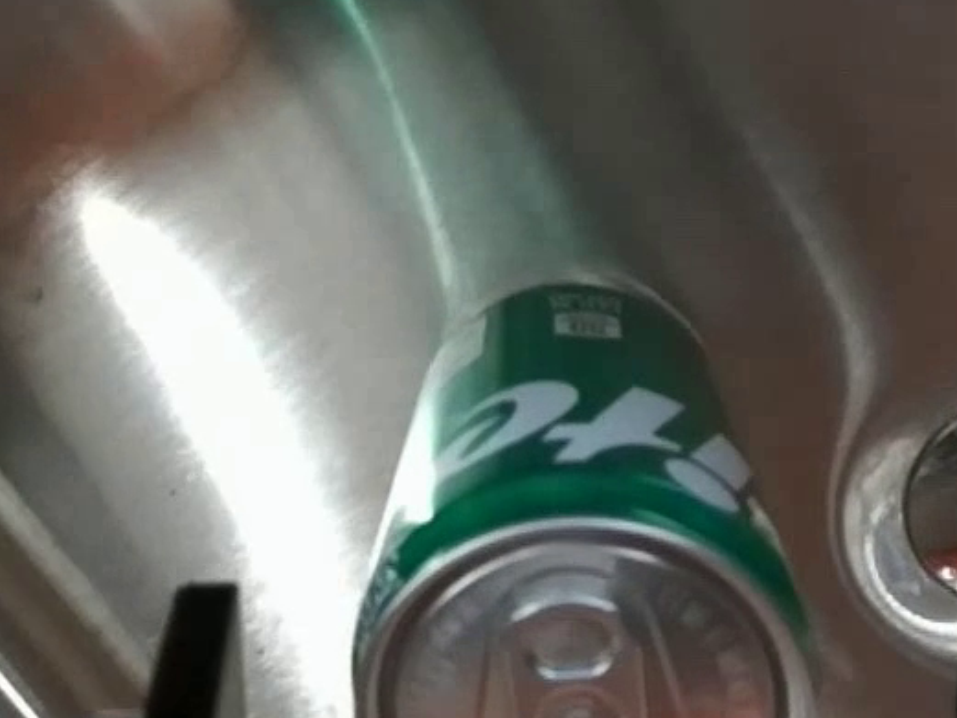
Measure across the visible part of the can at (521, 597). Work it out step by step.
True size ≈ 5.0 cm
Edges: (362, 609), (790, 577)
Size in pixels = √((790 - 362)² + (609 - 577)²) = 429 px
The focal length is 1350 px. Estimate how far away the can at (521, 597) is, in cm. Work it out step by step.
Distance = focal length × true size / size in pixels = 1350 × 5.0 / 429 = 15.7 cm
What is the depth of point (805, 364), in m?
0.242
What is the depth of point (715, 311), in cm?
24.0
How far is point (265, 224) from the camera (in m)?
0.241
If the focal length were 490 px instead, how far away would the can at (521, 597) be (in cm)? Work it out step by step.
Distance = focal length × true size / size in pixels = 490 × 5.0 / 429 = 5.7 cm
